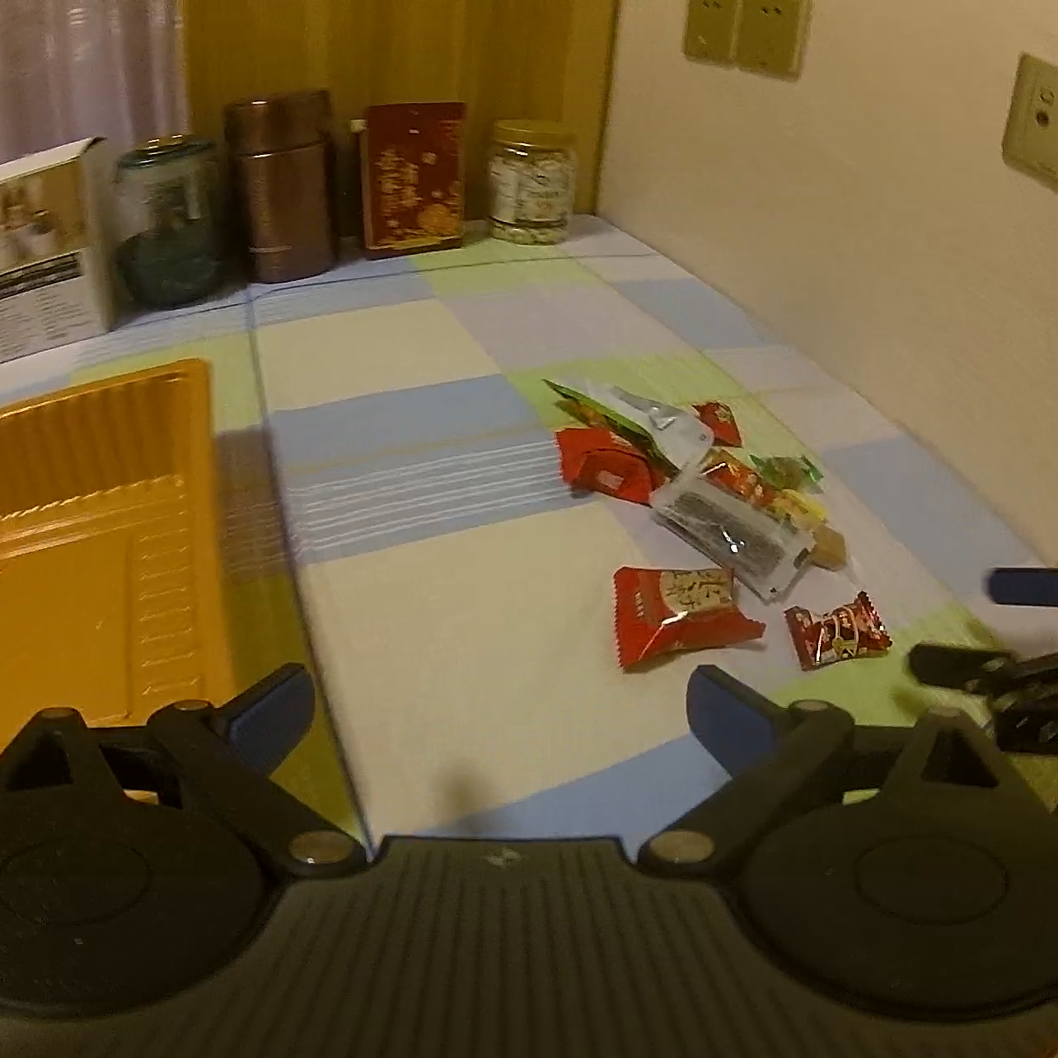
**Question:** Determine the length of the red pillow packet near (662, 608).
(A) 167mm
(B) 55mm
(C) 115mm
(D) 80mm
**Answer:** (B)

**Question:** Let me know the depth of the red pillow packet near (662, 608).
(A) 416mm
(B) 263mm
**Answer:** (B)

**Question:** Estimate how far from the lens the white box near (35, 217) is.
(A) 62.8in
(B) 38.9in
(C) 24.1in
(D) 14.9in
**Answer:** (D)

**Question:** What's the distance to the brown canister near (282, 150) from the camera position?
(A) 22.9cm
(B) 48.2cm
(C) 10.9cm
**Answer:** (B)

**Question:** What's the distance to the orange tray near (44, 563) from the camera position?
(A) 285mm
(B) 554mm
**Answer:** (A)

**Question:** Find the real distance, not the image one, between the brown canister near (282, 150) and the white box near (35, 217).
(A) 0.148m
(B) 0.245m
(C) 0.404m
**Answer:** (B)

